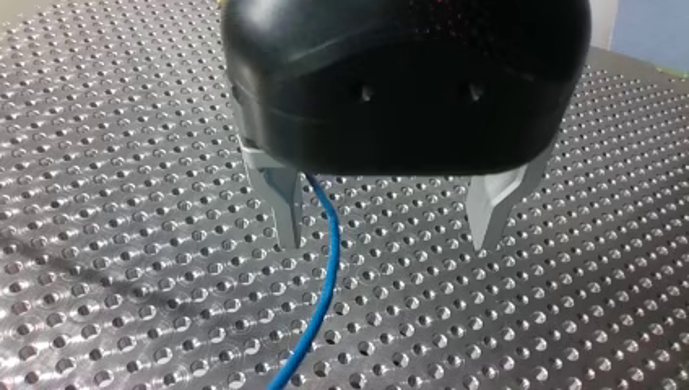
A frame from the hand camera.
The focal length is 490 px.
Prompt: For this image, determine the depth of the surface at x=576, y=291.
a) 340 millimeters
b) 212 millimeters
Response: a

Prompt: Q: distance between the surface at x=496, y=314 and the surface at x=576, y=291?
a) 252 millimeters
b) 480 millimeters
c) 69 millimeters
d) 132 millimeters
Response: c

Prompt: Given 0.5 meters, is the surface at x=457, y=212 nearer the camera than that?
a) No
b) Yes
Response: b

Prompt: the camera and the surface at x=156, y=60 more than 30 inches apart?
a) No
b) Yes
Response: a

